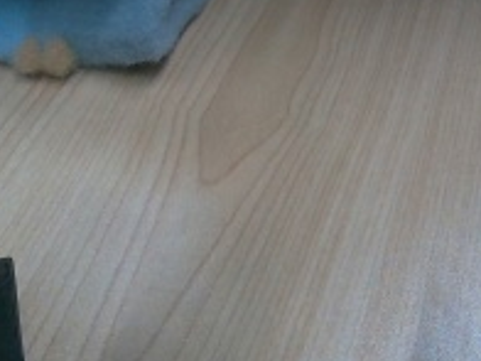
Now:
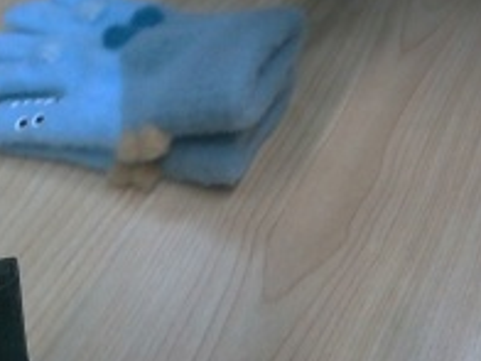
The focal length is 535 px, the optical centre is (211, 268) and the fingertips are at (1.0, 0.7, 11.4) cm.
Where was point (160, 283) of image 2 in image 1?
[82, 175]
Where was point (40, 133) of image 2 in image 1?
out of view
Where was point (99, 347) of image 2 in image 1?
[14, 248]
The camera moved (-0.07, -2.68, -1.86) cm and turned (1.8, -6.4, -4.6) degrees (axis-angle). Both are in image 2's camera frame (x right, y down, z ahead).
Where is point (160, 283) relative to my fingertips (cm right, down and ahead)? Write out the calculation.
Match in image 1: (82, 175)
Lens distortion: small
Corrected for the turn = (82, 175) rotated by (-1.8, 6.4, 4.6) degrees = (151, 186)
Shift in y = 186 - 283 = -97 px
Pixels from centre = 186 - 268 = -82 px
Depth = (focal length · move down - pixels from centre · move ahead) / shift = (535 · (-2.68) - (-82) · (-1.86)) / (-97) = (-1433.8 - 152.52) / (-97) = -1586.32 / (-97) = 16.4 cm
Right of the camera = (x - centre x) · depth / focal length = (160 - 211) · 16.4 / 535 = -1.6 cm
Down from the camera = (y - centre y) · depth / focal length = (283 - 268) · 16.4 / 535 = 0.5 cm
From the fingertips = (right, down, depth) - fingertips = (-1.6, 0.5, 16.4) - (1.0, 0.7, 11.4) = (-2.6, -0.2, 5.0) cm
Is that point where the fingertips would close? no
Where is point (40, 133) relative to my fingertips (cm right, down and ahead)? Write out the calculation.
Match in image 1: out of view, so can't triangulate
Depth by eye ≈ 18.9 cm
Right of the camera = (x - centre x) · depth / focal length = (40 - 211) · 18.9 / 535 = -6.0 cm
Down from the camera = (y - centre y) · depth / focal length = (133 - 268) · 18.9 / 535 = -4.8 cm
From the fingertips = (right, down, depth) - fingertips = (-6.0, -4.8, 18.9) - (1.0, 0.7, 11.4) = (-7.0, -5.5, 7.5) cm
Is that point where the fingertips would close? no
